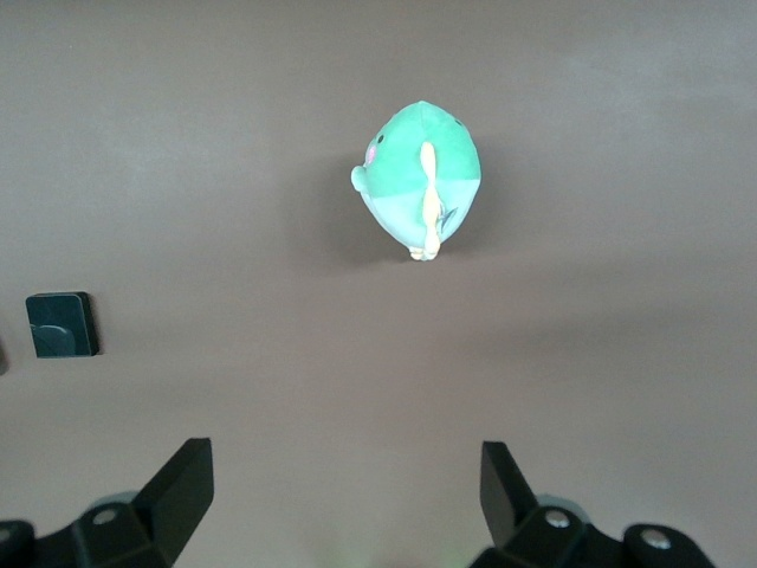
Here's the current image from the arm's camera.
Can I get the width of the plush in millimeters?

It measures about 107 millimeters.

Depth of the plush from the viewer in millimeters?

379 millimeters or so.

